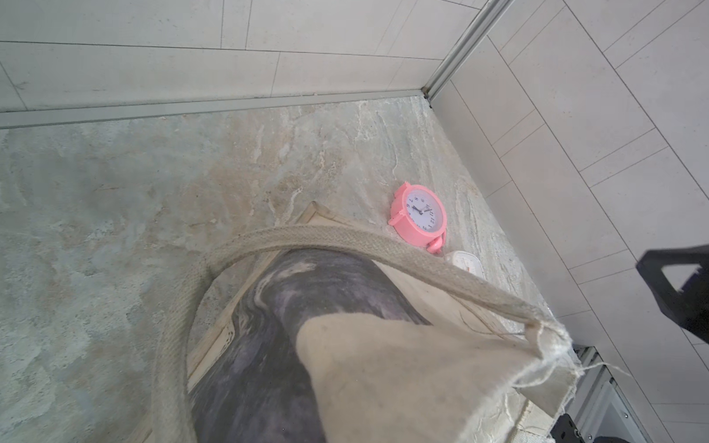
- Estimate depth: the point at column 343, row 41.
- 54 cm
- Could you work out the distance between the point at column 568, row 299 and the point at column 534, row 96?
- 44 cm
- What's the distance to the point at column 576, row 119 from the camera position?
- 58 cm
